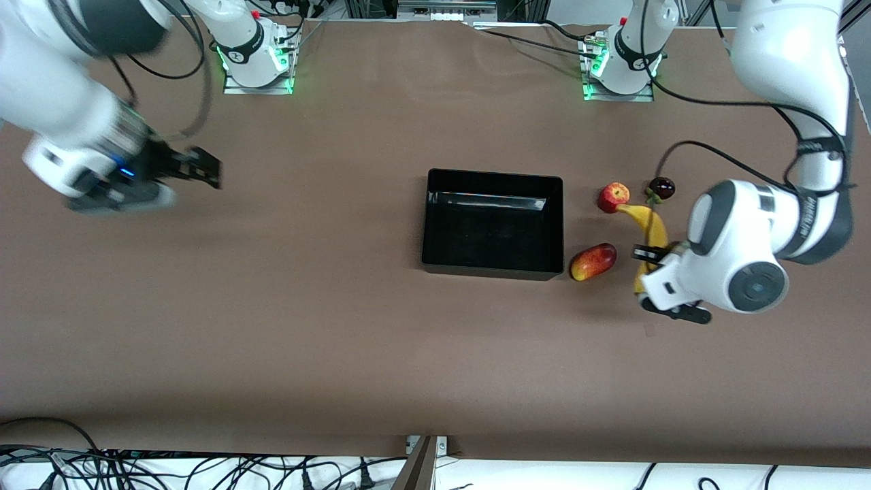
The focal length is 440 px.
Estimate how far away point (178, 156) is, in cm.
63.6
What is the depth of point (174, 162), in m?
0.63
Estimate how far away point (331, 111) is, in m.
1.24
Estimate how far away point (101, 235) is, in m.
1.12
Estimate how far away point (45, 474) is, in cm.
94.8
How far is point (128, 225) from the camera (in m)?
1.13
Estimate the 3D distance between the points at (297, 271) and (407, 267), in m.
0.27
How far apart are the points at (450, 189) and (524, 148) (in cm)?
23.8
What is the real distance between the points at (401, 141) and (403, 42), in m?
0.33
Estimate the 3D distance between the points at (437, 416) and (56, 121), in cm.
82.2
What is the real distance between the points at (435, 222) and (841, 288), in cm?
99.8
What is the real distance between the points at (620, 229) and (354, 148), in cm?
73.1
